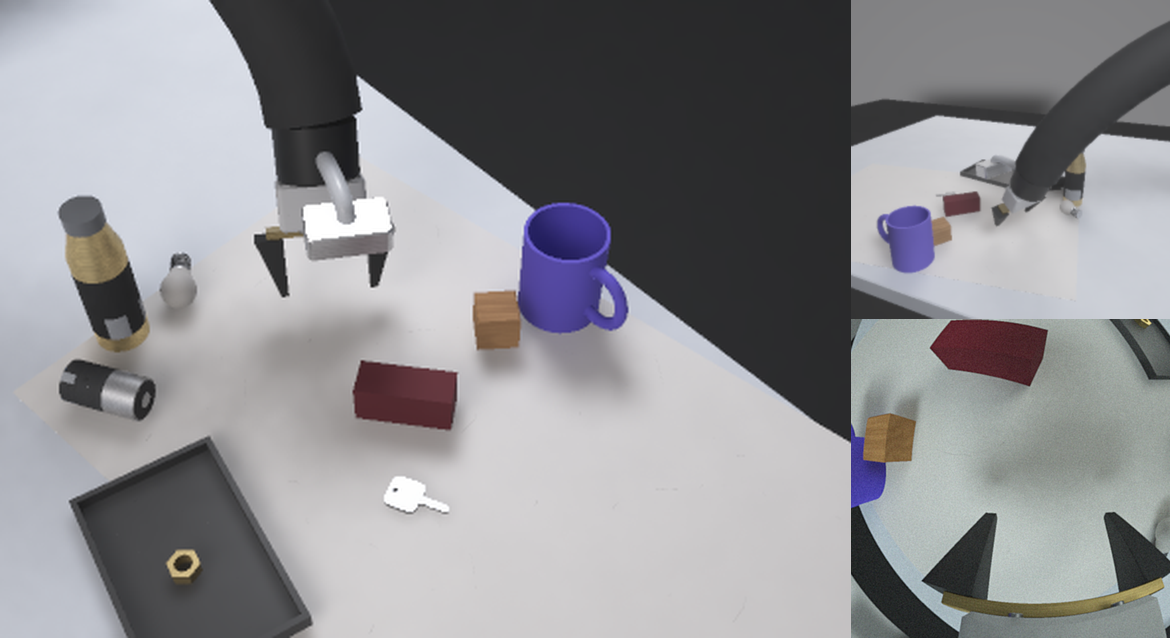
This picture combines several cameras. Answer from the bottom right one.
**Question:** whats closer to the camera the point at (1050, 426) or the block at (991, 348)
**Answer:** The block at (991, 348).

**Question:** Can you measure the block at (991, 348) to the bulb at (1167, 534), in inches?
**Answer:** 7 in.

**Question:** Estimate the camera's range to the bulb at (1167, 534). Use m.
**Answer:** 0.07 m.

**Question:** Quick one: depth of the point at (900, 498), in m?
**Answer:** 0.12 m.

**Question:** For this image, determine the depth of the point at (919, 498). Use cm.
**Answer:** 11 cm.

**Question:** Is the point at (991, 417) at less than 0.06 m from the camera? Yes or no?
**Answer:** No.

